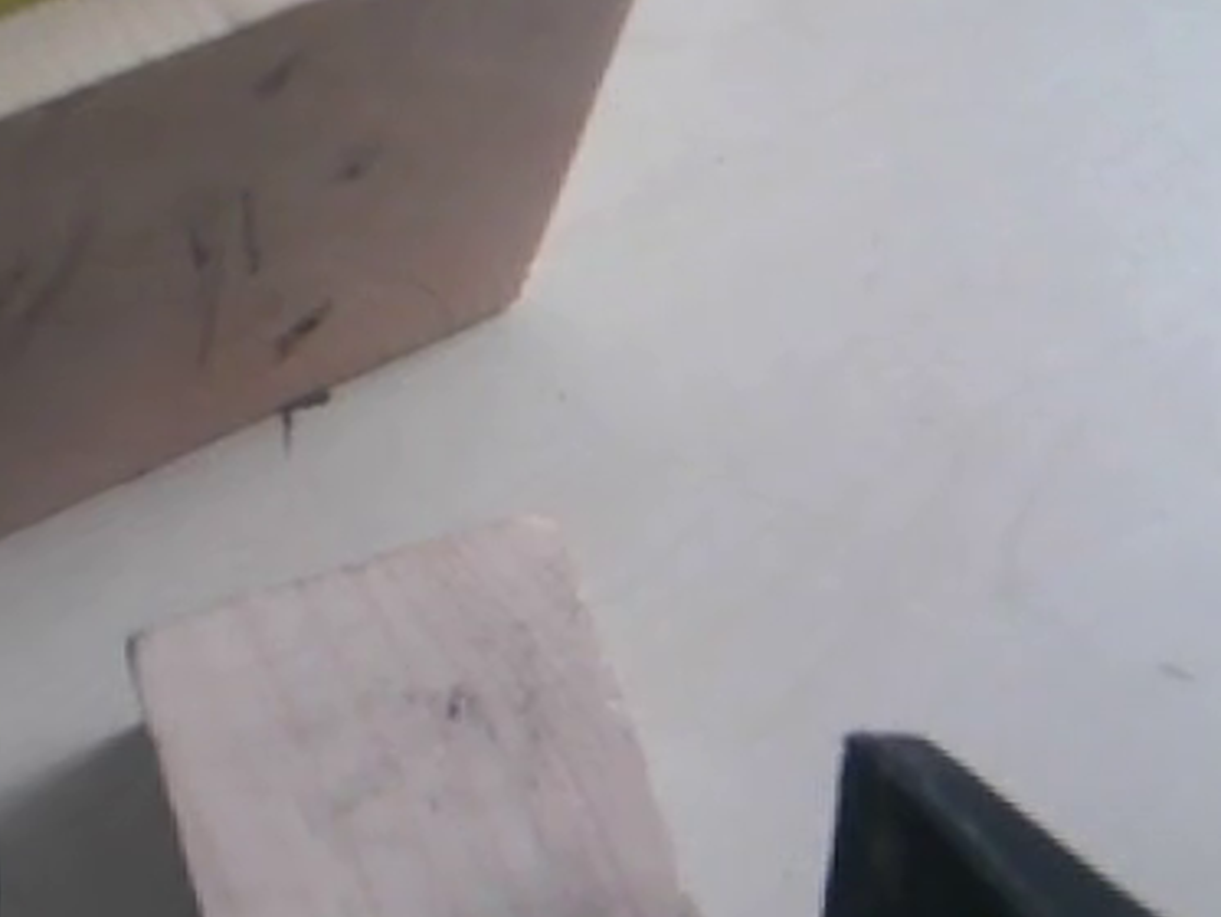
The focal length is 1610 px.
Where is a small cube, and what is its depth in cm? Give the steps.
Position in the image: (423, 830)
Edges: (196, 885), (632, 734)
Span in the image = √((632 - 196)² + (885 - 734)²) = 461 px
True span ≈ 3.7 cm
Distance = focal length × true span / span in the image = 1610 × 3.7 / 461 = 12.9 cm
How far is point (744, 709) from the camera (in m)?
0.177
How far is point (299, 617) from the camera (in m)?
0.135
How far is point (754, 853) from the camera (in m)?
0.171
